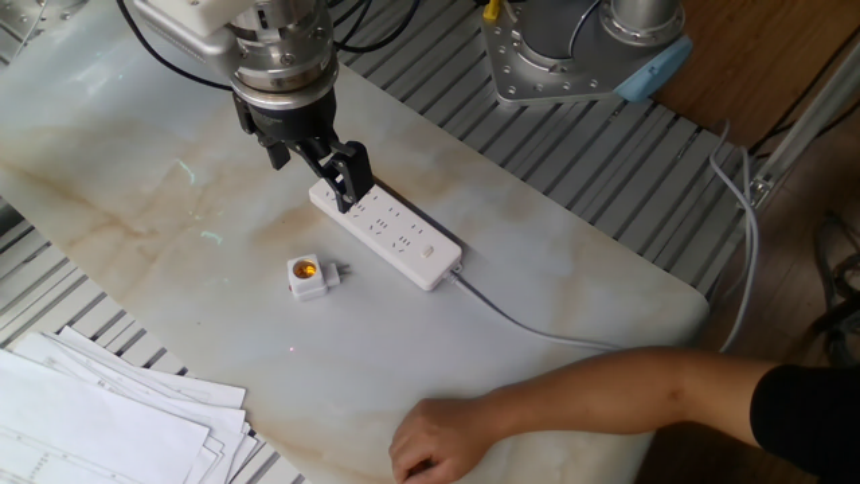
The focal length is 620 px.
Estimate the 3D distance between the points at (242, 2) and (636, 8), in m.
0.554
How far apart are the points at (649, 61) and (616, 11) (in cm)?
8.4
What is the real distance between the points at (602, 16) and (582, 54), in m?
0.074
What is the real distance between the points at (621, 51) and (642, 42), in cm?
3.3
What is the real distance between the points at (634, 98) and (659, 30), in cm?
10.9
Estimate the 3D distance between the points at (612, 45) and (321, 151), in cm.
49.6
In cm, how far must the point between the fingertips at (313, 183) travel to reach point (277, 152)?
4.8
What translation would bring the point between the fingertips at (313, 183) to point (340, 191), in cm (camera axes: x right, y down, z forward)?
3.7, 1.3, -6.0
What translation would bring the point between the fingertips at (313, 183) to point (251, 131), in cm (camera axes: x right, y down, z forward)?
-5.6, -4.9, -3.0
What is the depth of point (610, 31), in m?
0.842
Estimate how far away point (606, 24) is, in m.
0.844
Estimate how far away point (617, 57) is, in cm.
86.3
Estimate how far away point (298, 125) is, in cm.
51.8
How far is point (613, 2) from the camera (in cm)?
82.0
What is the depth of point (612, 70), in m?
0.888
